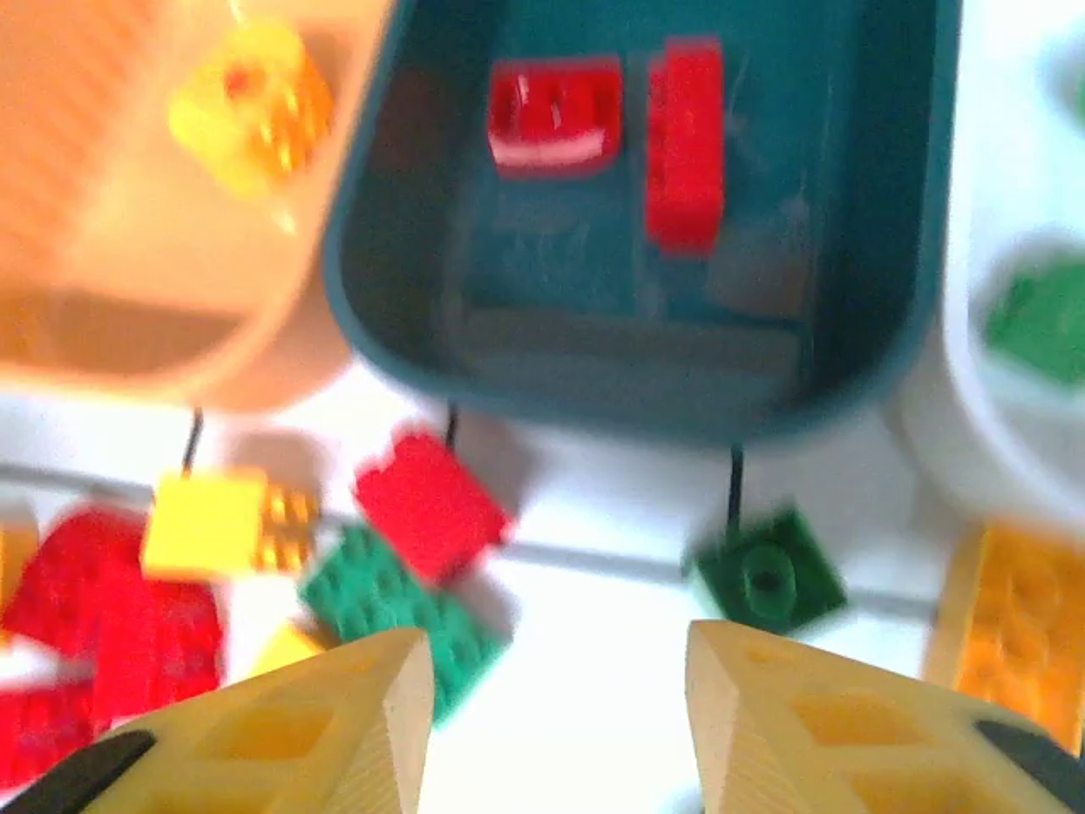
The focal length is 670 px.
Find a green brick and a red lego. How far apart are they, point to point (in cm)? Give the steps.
Green brick: pixel (363, 594), depth ≈ 20.7 cm
Red lego: pixel (684, 195), depth ≈ 21.6 cm
Gap across the image ≈ 16.2 cm
Depth gap = 21.6 − 20.7 = 0.9 cm
Distance = √(gap across the image² + depth gap²) = √(16.2² + 0.9²) = 16.2 cm
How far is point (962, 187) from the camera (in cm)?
16.9
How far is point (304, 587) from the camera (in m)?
0.208
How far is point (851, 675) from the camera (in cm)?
7.1
